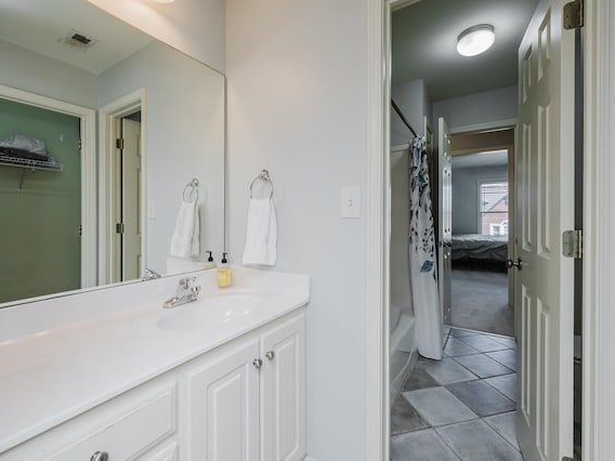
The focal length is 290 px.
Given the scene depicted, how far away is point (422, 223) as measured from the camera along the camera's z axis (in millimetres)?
2445

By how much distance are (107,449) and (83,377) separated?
17 centimetres

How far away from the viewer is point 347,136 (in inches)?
49.5

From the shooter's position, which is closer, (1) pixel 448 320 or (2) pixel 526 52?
(2) pixel 526 52

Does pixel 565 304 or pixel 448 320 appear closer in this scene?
pixel 565 304

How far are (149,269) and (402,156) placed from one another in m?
2.22

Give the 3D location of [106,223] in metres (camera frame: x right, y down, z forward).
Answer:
(-0.82, -0.03, 1.19)

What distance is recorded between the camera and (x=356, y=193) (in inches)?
48.4

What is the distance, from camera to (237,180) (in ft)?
5.20

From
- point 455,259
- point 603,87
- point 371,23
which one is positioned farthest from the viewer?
point 455,259

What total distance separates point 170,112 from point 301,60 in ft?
2.26

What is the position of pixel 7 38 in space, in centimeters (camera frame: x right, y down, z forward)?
(-95, -61, 93)

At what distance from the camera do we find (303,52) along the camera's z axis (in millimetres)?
1360

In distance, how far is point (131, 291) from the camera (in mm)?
1206

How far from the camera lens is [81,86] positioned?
1.11 m

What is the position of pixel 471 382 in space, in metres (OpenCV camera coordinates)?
(1.21, 1.12, 2.10)

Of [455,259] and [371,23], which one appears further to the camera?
[455,259]

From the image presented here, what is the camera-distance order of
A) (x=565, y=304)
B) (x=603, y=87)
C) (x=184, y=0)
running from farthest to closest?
1. (x=184, y=0)
2. (x=565, y=304)
3. (x=603, y=87)

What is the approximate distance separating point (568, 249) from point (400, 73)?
7.90ft

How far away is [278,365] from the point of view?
117 cm

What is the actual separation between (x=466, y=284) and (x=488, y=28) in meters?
4.38

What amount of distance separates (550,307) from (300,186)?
114 cm

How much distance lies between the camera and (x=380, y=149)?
117cm
